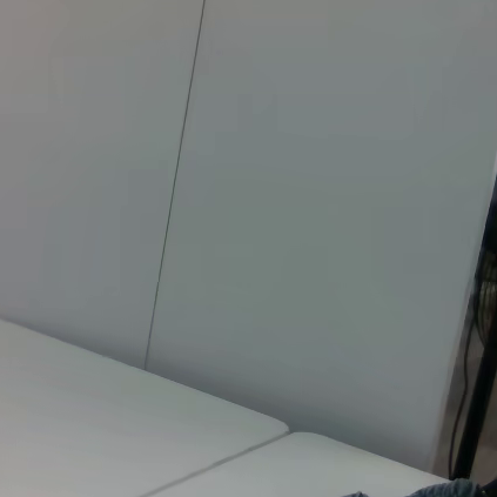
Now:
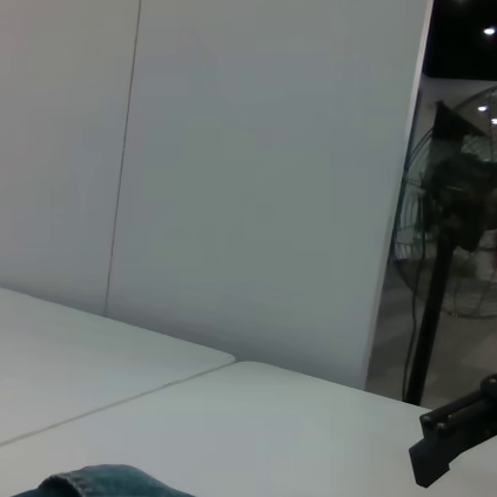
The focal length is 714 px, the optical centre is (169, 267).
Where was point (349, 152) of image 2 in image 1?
[424, 205]
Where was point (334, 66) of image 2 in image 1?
[410, 111]
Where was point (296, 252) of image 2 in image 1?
[360, 311]
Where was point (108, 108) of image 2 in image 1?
[158, 146]
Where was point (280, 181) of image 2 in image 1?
[344, 233]
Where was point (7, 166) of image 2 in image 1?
[49, 202]
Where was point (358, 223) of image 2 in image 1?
[433, 284]
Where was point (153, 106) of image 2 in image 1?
[207, 146]
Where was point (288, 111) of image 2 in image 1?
[356, 157]
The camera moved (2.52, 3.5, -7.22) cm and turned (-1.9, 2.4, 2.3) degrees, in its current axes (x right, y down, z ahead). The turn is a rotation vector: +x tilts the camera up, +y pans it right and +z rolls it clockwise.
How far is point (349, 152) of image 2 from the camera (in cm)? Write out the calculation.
Same point in image 1: (424, 205)
Lens distortion: small
Without the rotation = (424, 205) rotated by (1.9, -2.4, -2.3) degrees = (388, 173)
Parallax in x = 388 − 349 = 39 px
Pixels from centre = 388 − 169 = 219 px
Depth = (focal length × move right − pixels from centre × move ahead) / parallax = (714 × 2.52 − 219 × (-7.22)) / 39 = (1799.28 − (-1581.18)) / 39 = 3380.46 / 39 = 86.7 cm
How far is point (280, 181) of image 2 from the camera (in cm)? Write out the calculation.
Same point in image 1: (344, 233)
Lens distortion: small
Without the rotation = (344, 233) rotated by (1.9, -2.4, -2.3) degrees = (311, 203)
Parallax in x = 311 − 280 = 31 px
Pixels from centre = 311 − 169 = 142 px
Depth = (focal length × move right − pixels from centre × move ahead) / parallax = (714 × 2.52 − 142 × (-7.22)) / 31 = (1799.28 − (-1025.24)) / 31 = 2824.52 / 31 = 91.1 cm
